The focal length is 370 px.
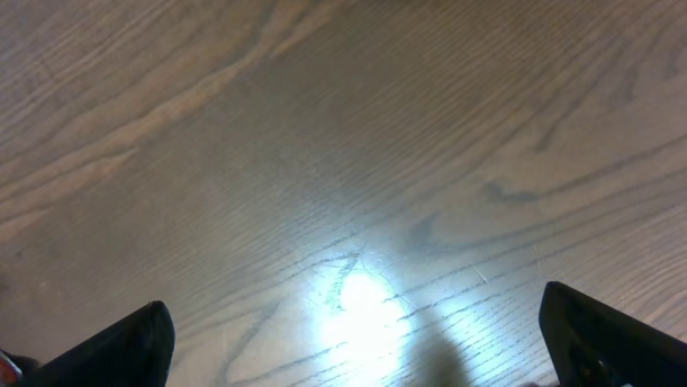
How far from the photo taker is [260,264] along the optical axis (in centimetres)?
32.9

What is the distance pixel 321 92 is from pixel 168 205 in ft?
0.55

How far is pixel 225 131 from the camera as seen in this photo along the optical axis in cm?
31.0

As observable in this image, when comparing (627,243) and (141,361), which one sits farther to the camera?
(627,243)

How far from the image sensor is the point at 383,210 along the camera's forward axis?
1.027 feet

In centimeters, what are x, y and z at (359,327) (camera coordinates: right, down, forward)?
(1.4, 12.3, 33.3)

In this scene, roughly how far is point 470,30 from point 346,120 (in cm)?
12.0

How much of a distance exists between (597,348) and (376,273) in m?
0.25

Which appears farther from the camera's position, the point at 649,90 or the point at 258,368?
the point at 258,368

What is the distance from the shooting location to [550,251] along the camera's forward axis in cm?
31.0

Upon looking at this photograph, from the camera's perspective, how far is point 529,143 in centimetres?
29.6

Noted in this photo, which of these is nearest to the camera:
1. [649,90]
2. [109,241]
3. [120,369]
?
[120,369]

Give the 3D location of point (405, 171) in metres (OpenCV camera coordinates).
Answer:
(0.052, -0.018, 0.306)

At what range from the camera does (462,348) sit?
331 millimetres

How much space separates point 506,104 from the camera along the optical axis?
292mm

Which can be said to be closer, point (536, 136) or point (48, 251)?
point (536, 136)

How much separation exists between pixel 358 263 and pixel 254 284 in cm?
9.6

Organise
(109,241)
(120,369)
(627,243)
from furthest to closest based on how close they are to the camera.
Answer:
(109,241)
(627,243)
(120,369)

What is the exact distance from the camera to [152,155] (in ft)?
1.04

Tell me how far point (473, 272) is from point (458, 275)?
14mm

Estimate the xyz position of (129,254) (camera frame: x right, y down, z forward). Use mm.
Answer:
(-196, 56, 335)

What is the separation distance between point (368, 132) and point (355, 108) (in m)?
0.02

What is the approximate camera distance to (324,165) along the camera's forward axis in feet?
1.02
